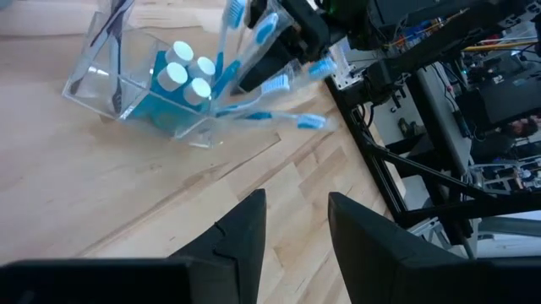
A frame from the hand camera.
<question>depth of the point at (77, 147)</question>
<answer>The point at (77, 147) has a depth from the camera of 27.2 centimetres.</answer>
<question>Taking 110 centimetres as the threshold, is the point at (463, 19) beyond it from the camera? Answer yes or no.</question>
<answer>No.</answer>
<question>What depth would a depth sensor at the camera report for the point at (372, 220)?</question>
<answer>In this image, the depth of the point at (372, 220) is roughly 7.9 centimetres.</answer>
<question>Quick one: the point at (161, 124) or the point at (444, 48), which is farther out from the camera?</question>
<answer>Looking at the point at (444, 48) and the point at (161, 124), the one further back is the point at (444, 48).</answer>
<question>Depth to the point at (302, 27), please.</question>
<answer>Relative to the camera, the point at (302, 27) sits at a depth of 29.6 centimetres.</answer>
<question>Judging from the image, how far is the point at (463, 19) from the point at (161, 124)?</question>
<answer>The distance separating the point at (463, 19) and the point at (161, 124) is roughly 54.0 centimetres.</answer>
